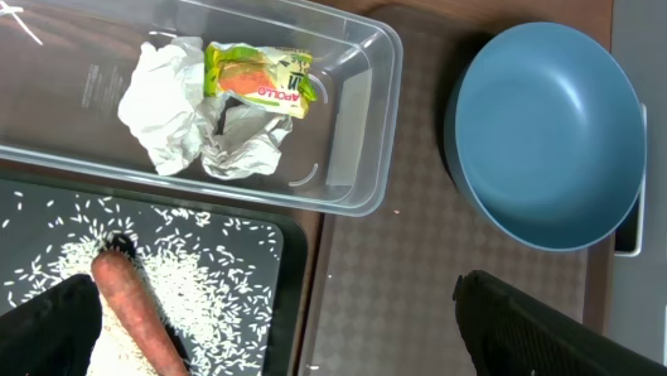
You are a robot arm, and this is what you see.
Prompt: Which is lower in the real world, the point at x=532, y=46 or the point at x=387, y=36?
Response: the point at x=532, y=46

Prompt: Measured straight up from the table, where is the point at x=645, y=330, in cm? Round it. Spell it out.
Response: four centimetres

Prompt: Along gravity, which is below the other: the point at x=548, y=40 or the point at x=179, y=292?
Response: the point at x=179, y=292

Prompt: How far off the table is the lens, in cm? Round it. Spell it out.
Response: thirty-four centimetres

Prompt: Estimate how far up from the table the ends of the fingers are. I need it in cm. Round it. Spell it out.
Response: twenty-five centimetres

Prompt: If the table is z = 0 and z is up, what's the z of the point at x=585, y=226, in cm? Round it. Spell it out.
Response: three centimetres

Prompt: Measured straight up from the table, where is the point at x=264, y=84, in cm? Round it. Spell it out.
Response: five centimetres

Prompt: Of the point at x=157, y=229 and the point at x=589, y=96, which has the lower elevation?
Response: the point at x=157, y=229

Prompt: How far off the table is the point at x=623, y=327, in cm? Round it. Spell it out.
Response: two centimetres

